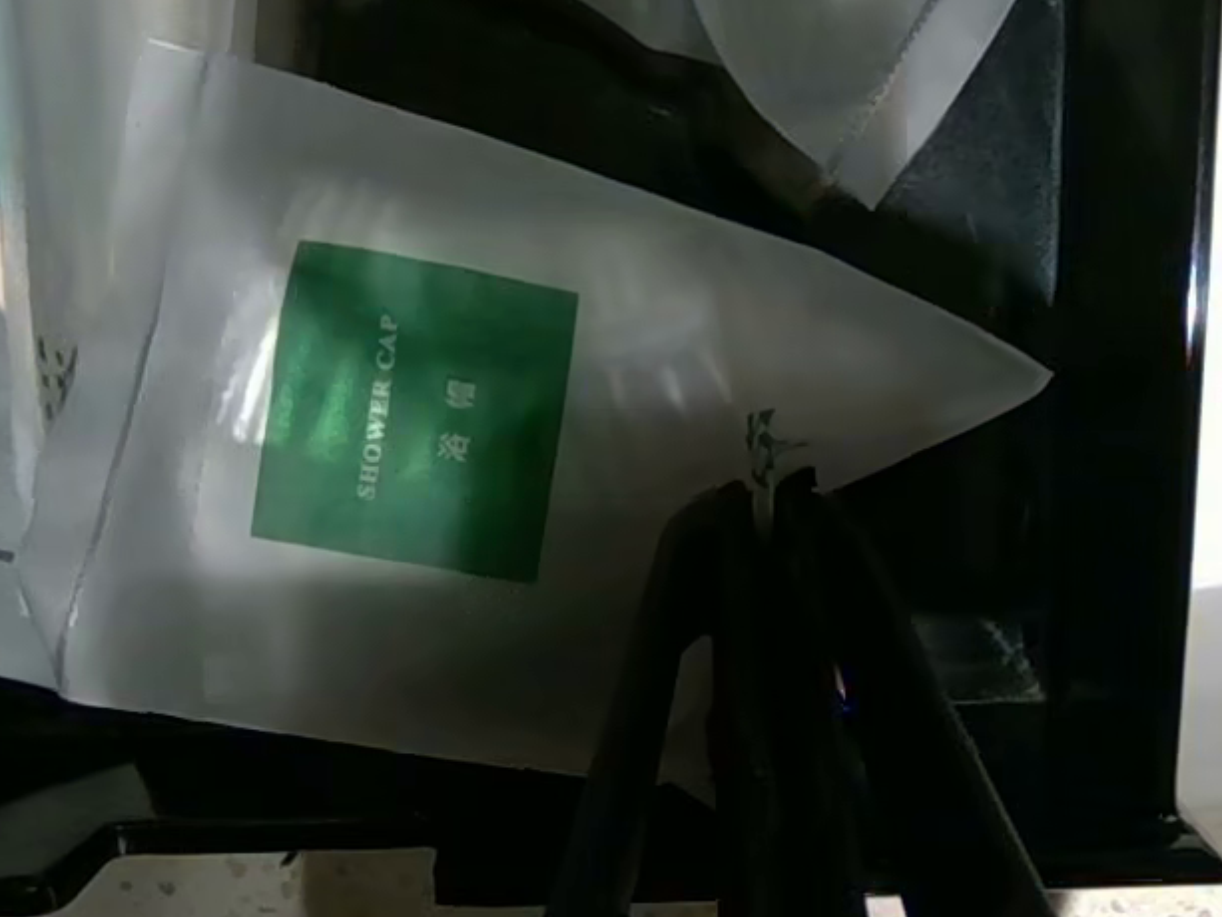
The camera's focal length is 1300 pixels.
[request] Let's figure out how wide the green square label at (425, 345) is. Report lengths in inches.
[reply] Best guess: 1.3 in.
[request] Checking: how far is the green square label at (425, 345) from my camera right now (inches)?
[reply] Around 5.6 in.
